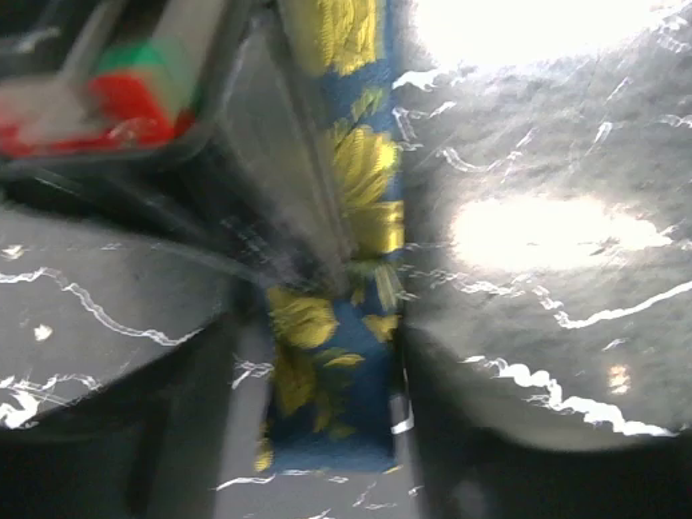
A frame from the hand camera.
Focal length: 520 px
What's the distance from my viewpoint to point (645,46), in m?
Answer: 0.124 metres.
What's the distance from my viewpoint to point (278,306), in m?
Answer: 0.123 metres.
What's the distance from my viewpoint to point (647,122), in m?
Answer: 0.131 metres.
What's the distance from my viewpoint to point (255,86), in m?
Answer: 0.067 metres.
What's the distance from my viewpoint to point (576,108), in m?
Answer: 0.130 metres.
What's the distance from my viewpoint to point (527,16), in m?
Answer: 0.122 metres.
